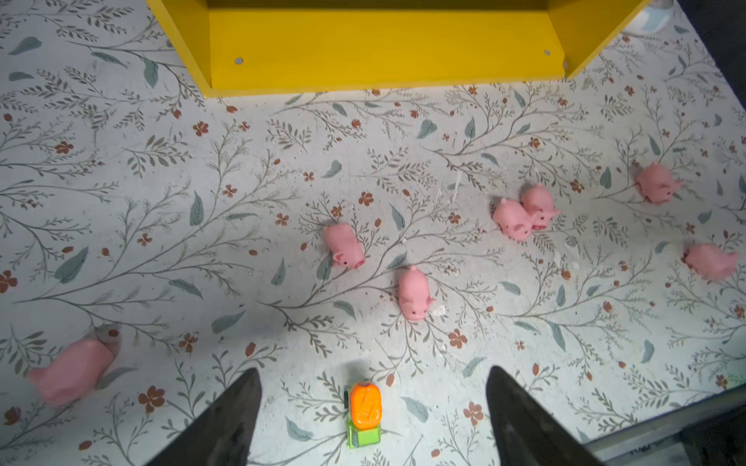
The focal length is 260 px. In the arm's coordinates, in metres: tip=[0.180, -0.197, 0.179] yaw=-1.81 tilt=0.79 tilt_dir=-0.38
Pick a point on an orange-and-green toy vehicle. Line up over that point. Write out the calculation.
Orange-and-green toy vehicle: at (363, 395)
Spot straight below the gripper: (346, 348)
Error right in the image ~ 0.013 m
Error up in the image ~ -0.031 m
Image right, in the arm's axes = (cos(yaw), sin(yaw)) = (cos(-1.81), sin(-1.81)) = (-0.237, -0.972)
Image up, in the arm's axes = (-sin(yaw), cos(yaw)) = (0.972, -0.237)
Move = error right * image right + error up * image up = 0.013 * (-0.237, -0.972) + (-0.031) * (0.972, -0.237) = (-0.033, -0.005) m
Goal = tip + move = (0.180, -0.197) + (-0.033, -0.005) = (0.147, -0.202) m
Length of the move = sqrt((-0.033)**2 + (-0.005)**2) = 0.033 m
Lined up before moving (within 0.02 m)? 0.033 >= 0.02, so no
